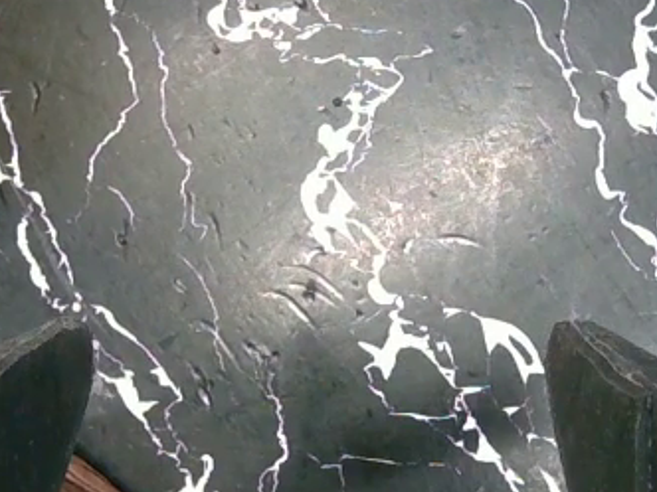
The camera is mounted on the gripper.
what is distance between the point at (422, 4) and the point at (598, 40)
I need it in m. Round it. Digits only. 0.06
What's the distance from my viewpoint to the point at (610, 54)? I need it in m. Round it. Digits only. 0.25
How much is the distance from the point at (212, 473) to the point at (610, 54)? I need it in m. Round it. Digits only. 0.19
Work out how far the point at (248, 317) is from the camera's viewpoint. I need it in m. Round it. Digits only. 0.26
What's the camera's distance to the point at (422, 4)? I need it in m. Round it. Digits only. 0.26
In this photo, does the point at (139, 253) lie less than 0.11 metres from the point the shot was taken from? nope
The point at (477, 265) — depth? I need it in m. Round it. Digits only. 0.25
